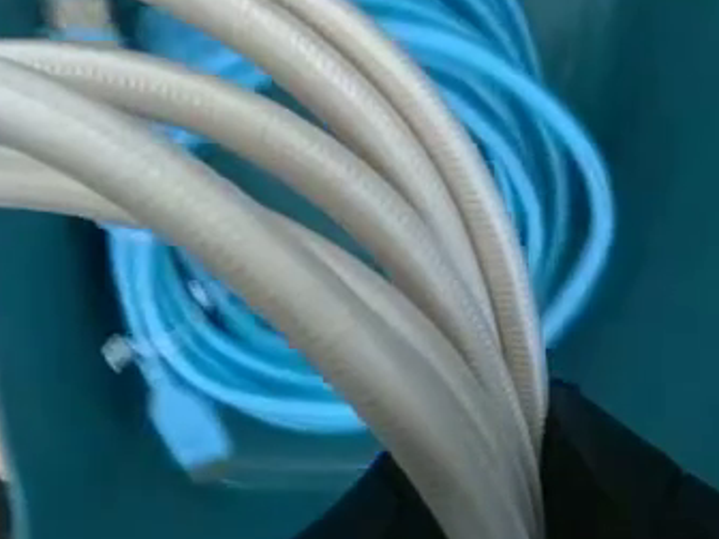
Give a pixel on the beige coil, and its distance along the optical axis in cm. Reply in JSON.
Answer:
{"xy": [495, 441], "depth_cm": 7.8}

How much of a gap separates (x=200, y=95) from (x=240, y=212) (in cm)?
1.6

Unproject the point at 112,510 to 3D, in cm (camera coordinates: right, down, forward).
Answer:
(-8.0, 7.8, 23.1)

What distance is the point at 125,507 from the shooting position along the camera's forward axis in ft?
0.767

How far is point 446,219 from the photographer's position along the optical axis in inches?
3.25

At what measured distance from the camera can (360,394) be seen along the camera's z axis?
6.8 centimetres

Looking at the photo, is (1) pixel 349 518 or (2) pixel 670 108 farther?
(2) pixel 670 108

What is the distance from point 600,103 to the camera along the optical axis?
0.702ft

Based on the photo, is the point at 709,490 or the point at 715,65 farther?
the point at 715,65

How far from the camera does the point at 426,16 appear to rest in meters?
0.189

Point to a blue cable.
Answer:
(576, 208)

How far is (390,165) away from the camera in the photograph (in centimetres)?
8.1

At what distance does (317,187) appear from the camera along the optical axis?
76 mm

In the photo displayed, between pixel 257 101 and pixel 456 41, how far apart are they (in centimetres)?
11.9

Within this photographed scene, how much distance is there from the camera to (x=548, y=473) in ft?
0.277

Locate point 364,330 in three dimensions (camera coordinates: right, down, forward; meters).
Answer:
(0.001, 0.006, 0.068)

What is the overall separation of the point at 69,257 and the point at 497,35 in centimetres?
14.2

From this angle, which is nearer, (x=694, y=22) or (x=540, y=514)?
(x=540, y=514)

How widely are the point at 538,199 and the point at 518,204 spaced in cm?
1.1
